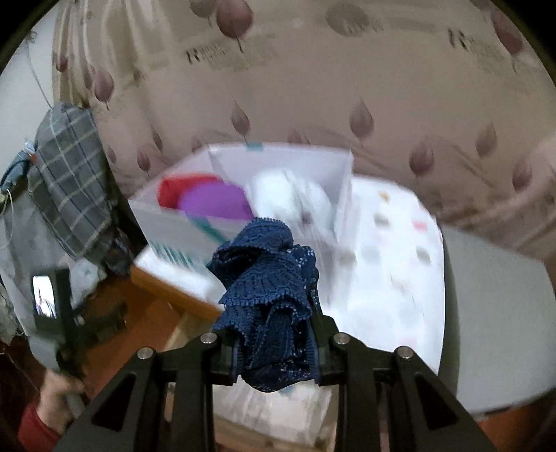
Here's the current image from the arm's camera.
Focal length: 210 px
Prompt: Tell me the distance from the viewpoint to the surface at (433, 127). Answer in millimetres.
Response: I'd estimate 298 mm.

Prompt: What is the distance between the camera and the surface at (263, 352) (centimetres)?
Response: Estimated at 8.2 cm.

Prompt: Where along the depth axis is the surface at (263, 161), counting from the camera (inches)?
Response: About 15.4 in from the camera.

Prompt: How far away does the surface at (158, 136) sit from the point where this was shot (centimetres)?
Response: The surface at (158, 136) sits about 54.0 cm away.

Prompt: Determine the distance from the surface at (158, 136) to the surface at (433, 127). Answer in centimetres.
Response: Estimated: 73.4 cm.

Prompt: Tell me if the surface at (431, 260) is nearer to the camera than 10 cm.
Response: no

